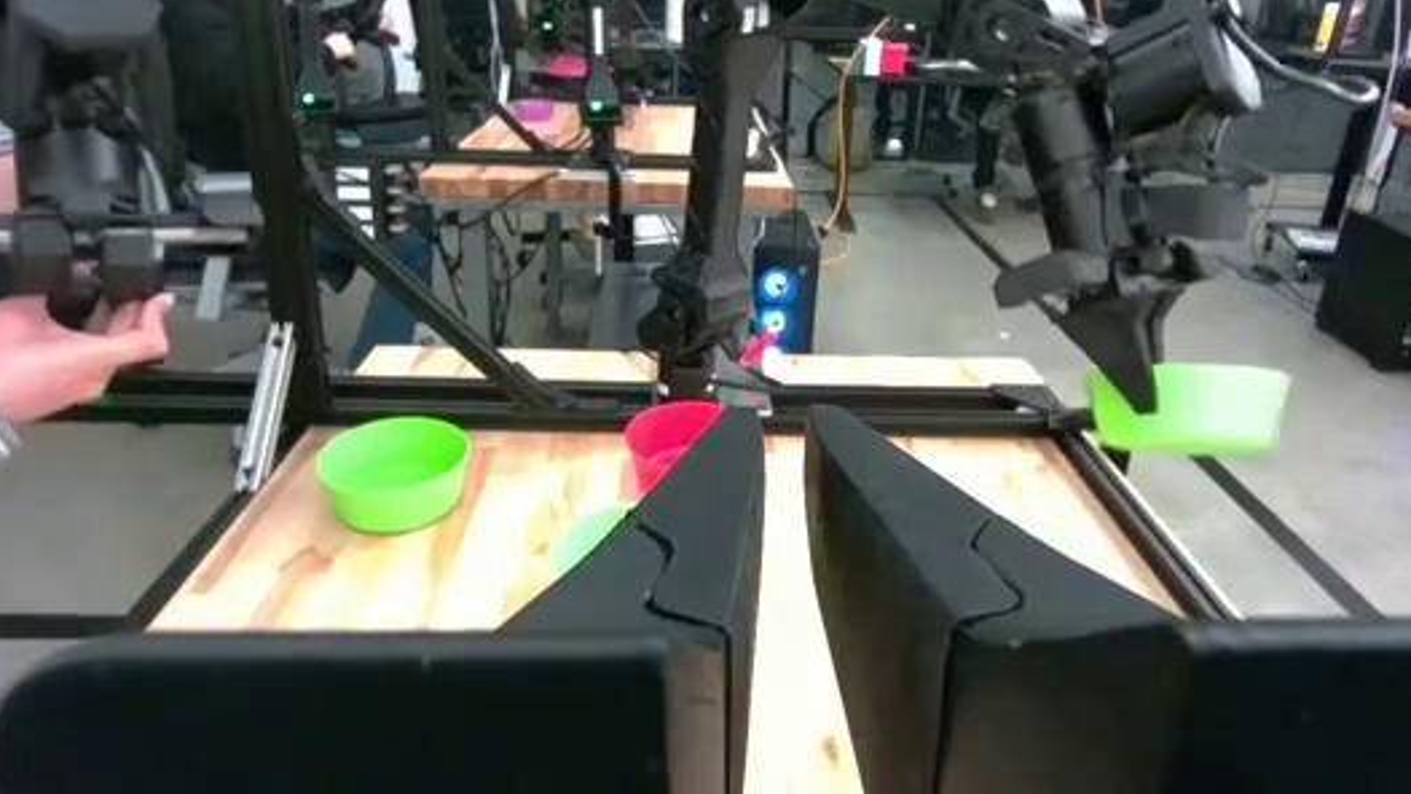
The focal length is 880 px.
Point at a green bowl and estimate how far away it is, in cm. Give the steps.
Pixel: (409, 446)
Edge pixels: (317, 474), (462, 474)
Size in the image = 462 - 317 = 145 px
True size: about 11.3 cm
Depth = focal length * true size / size in the image = 880 * 11.3 / 145 = 68.6 cm
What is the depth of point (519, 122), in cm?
178.3
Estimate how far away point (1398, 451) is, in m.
2.276
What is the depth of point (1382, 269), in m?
2.752
